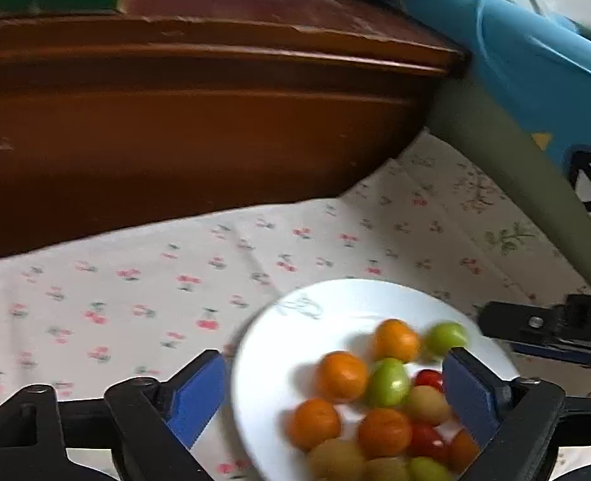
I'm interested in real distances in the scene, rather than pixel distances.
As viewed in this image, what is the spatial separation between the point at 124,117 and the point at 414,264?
27.2 cm

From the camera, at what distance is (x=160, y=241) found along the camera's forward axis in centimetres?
36.1

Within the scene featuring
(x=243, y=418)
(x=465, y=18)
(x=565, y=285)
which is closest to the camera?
(x=243, y=418)

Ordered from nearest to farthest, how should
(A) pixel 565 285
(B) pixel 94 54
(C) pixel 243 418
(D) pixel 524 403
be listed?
1. (D) pixel 524 403
2. (C) pixel 243 418
3. (B) pixel 94 54
4. (A) pixel 565 285

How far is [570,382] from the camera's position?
319mm

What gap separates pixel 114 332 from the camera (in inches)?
11.46

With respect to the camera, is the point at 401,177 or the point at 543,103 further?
the point at 401,177

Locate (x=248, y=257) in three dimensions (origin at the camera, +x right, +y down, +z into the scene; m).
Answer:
(-0.037, 0.013, 0.372)

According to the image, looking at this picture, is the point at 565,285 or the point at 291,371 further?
the point at 565,285

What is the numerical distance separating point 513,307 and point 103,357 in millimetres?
238

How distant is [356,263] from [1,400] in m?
0.29

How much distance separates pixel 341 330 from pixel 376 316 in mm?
32

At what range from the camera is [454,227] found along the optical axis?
1.311 feet

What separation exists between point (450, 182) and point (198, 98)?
22.9 cm

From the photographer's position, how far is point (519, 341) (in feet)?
0.68

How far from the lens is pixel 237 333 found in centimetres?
31.7

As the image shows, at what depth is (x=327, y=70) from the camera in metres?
0.38

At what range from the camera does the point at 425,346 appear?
0.33m

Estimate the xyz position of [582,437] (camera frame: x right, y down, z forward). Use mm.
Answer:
(58, 41, 79)

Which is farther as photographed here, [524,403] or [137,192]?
[137,192]

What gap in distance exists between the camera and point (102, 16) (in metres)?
0.27

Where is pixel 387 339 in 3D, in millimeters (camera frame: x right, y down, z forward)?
(60, 65, 302)

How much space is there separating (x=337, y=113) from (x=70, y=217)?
0.25 meters
